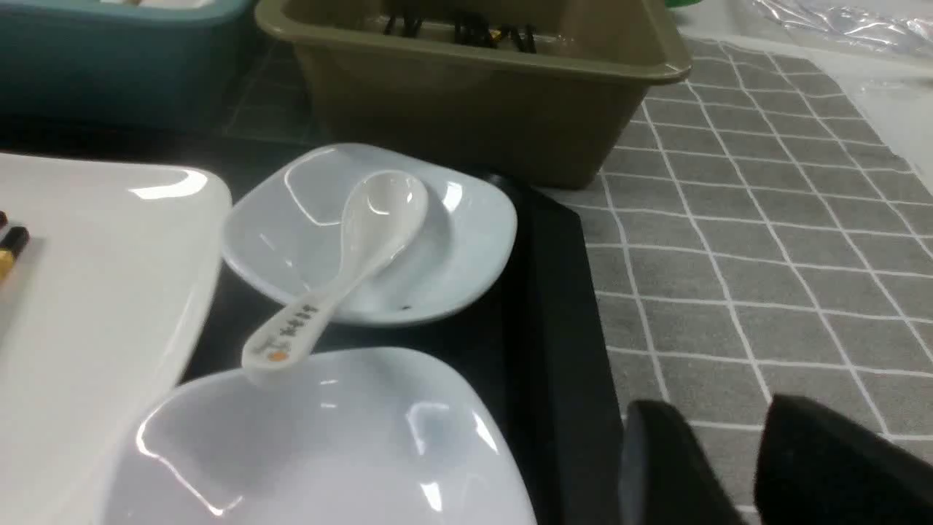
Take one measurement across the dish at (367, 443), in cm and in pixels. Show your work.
Real size: about 12.3 cm
Edge pixels: (127, 436), (501, 436)
Apparent size = 501 - 127 = 374 px
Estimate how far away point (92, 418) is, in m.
0.24
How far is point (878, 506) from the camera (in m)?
0.08
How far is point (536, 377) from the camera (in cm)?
26.8
